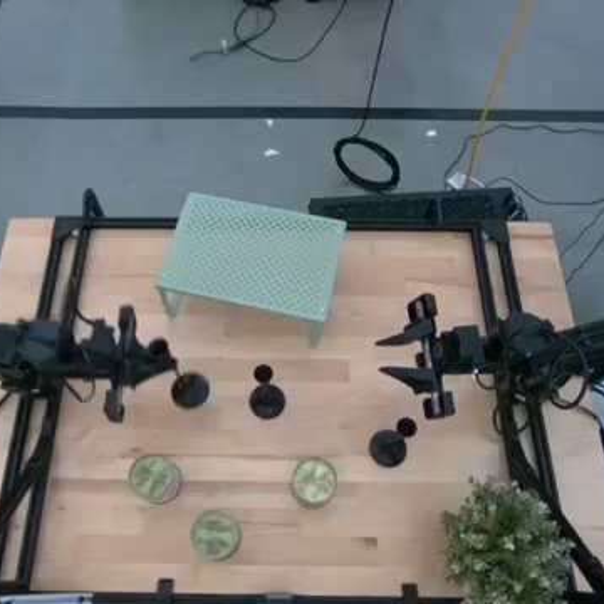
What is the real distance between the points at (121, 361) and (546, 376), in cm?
68.7
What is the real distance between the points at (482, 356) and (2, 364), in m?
0.691
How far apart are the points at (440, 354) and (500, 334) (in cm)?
8.7
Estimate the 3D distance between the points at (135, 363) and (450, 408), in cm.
45.8
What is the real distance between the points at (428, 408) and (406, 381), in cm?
5.3
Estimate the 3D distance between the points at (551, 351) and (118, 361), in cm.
64.7
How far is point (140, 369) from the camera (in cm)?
80.5
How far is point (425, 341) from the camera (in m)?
0.786
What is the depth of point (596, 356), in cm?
84.1
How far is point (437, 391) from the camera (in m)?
0.762
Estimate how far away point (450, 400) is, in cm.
73.2
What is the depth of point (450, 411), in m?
0.725
